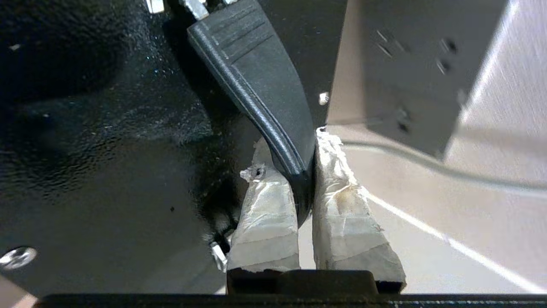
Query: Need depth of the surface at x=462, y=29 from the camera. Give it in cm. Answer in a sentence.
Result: Seen from the camera, the surface at x=462, y=29 lies at a depth of 16.9 cm.
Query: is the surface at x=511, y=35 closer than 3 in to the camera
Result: no
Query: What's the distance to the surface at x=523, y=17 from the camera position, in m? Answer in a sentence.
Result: The z-distance from the camera to the surface at x=523, y=17 is 0.148 m.
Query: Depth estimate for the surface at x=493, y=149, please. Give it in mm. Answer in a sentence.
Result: Looking through the camera, the surface at x=493, y=149 is about 229 mm away.
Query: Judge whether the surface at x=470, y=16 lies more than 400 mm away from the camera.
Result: no
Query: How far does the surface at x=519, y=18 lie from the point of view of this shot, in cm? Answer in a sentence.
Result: The surface at x=519, y=18 lies at roughly 14.9 cm from the camera.
